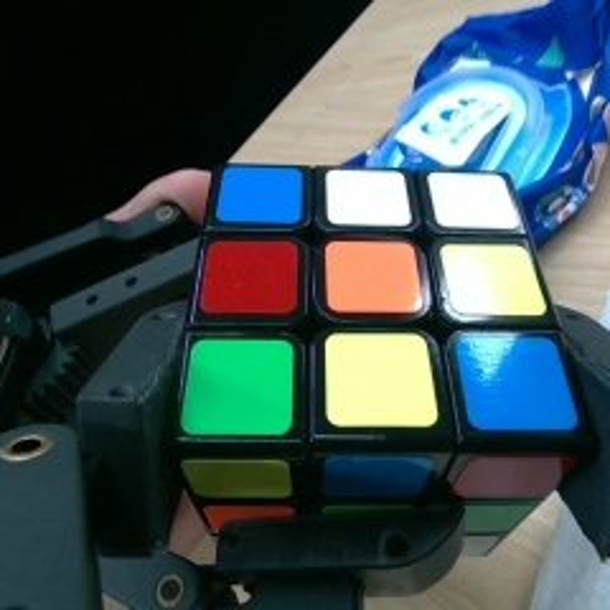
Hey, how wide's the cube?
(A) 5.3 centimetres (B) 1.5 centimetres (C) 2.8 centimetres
A
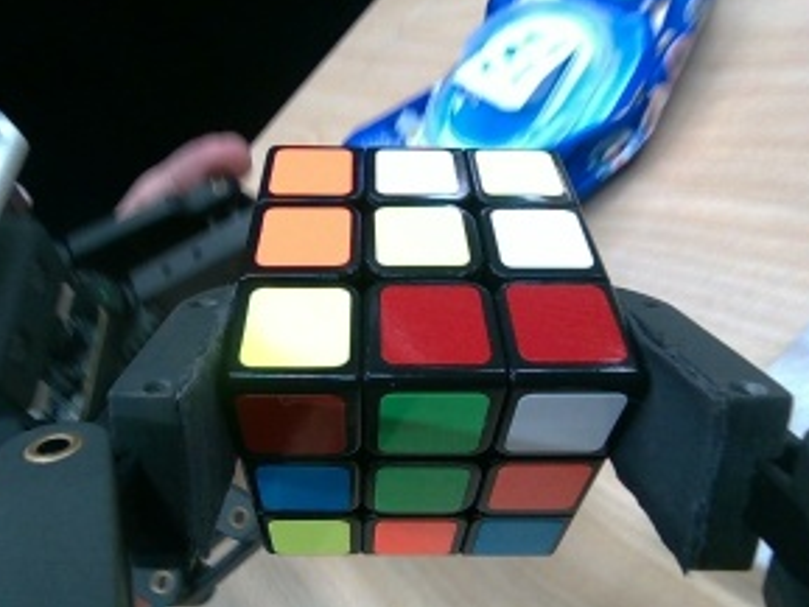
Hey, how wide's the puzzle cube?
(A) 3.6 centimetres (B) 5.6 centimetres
B
